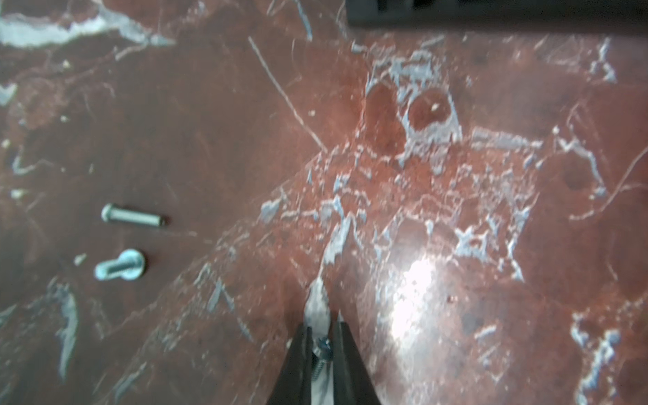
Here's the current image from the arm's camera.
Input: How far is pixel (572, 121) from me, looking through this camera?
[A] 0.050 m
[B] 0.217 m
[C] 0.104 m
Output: C
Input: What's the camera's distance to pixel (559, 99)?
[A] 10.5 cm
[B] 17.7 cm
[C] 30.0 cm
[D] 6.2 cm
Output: A
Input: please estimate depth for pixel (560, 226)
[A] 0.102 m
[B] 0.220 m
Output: A
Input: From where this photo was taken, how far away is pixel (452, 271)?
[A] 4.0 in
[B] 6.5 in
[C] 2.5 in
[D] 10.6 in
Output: A
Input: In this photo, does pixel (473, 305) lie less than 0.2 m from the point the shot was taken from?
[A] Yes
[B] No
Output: A
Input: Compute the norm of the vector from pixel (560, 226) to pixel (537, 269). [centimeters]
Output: 2.0 cm
